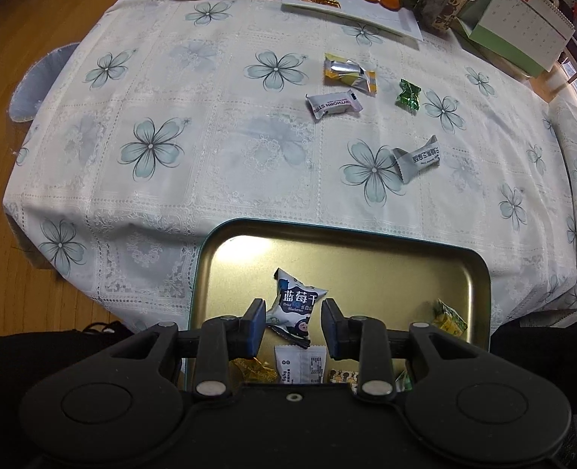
(1) Is it the case that point (426, 123) is closer to the camera than point (204, 152)? Answer yes or no.
Solution: no
(2) Can you tell how far point (293, 94) is from the camera?
Solution: 31.6cm
(3) How far is point (121, 79) from me, looking through this camera?
Solution: 29.4cm
(4) At what distance from the camera does point (163, 319) appear?
Solution: 28.3cm
(5) What distance is there between point (178, 84) and point (426, 123)?
Solution: 33.4cm
(6) distance from camera to point (126, 116)?
Solution: 28.2cm
